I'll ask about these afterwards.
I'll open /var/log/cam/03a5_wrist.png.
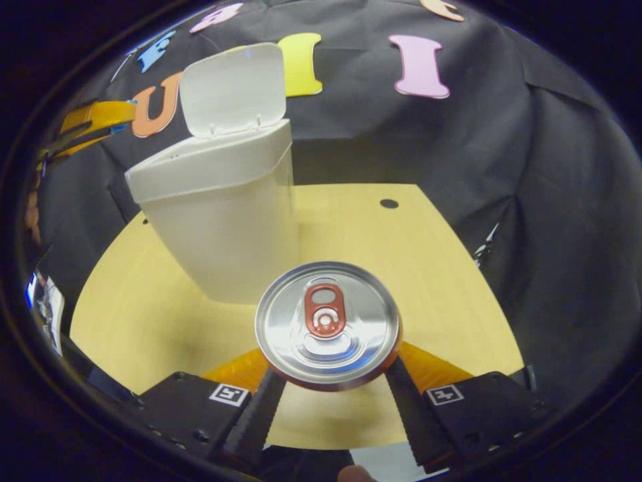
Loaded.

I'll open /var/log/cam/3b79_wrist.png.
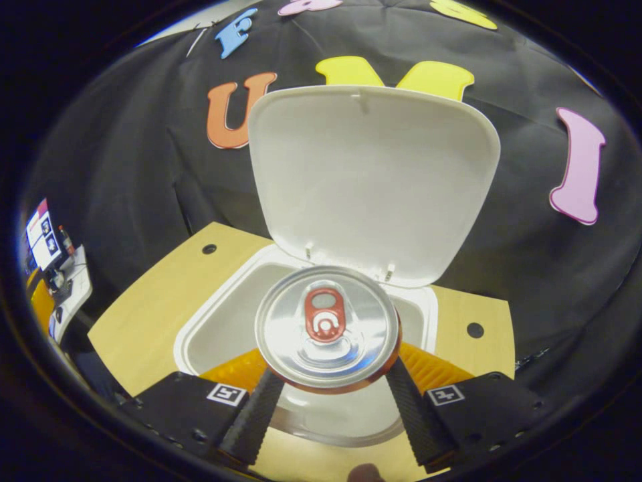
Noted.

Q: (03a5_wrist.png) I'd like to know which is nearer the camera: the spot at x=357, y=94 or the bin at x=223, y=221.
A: The bin at x=223, y=221.
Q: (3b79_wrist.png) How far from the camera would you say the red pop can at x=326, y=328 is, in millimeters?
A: 92 mm.
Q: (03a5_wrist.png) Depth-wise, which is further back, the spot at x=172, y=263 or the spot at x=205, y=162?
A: The spot at x=172, y=263.
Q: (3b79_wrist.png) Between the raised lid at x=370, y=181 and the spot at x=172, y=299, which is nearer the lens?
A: The raised lid at x=370, y=181.
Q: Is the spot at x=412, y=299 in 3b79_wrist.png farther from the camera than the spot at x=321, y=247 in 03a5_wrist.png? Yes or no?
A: No.
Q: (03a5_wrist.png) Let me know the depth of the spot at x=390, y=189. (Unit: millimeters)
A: 664 mm.
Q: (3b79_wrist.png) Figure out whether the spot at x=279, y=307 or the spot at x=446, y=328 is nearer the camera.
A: The spot at x=279, y=307.
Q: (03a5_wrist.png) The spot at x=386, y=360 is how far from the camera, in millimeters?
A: 82 mm.
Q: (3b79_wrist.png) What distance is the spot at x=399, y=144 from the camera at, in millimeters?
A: 122 mm.
